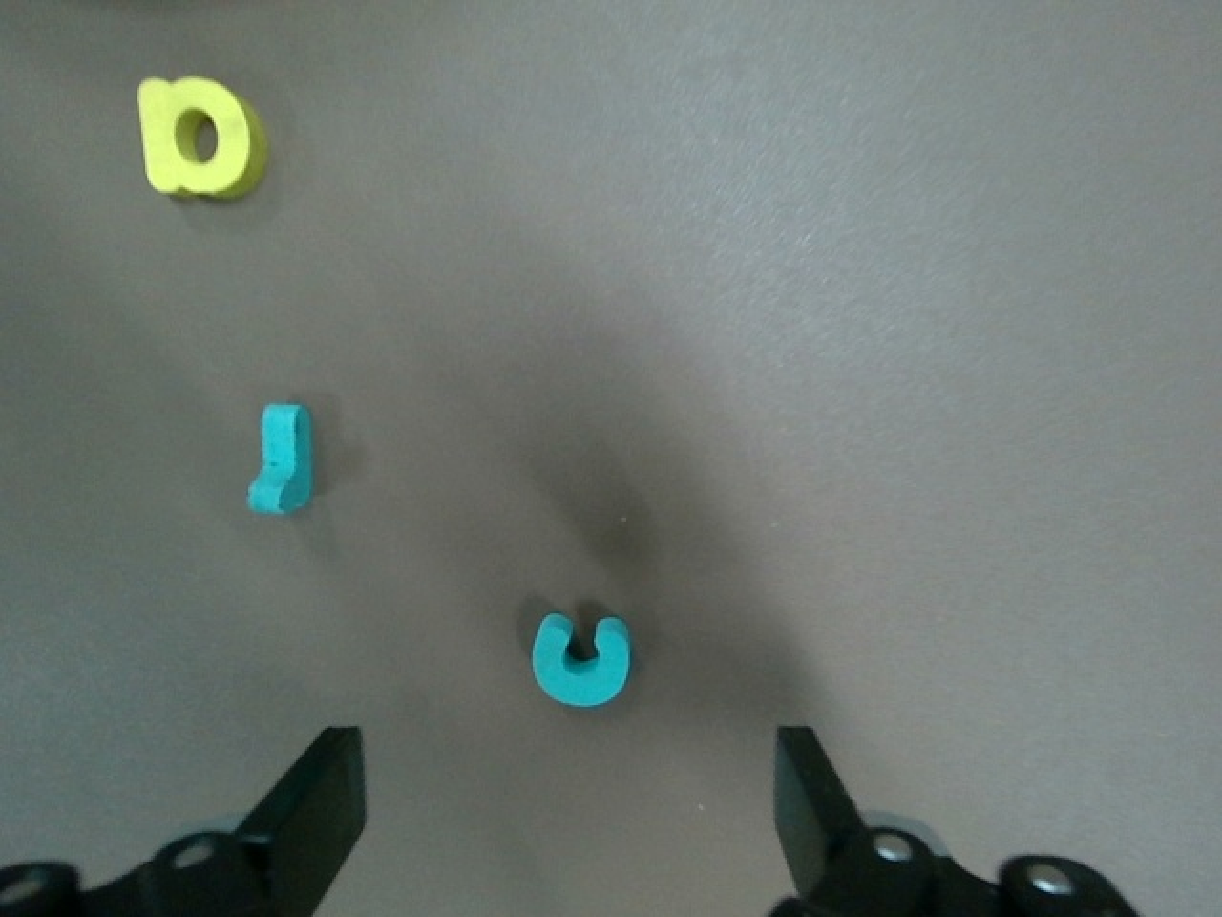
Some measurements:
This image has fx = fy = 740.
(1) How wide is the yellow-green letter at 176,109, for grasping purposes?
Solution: For the yellow-green letter at 176,109, the width is 2.7 cm.
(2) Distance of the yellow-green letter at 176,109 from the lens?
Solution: The yellow-green letter at 176,109 has a depth from the camera of 16.6 cm.
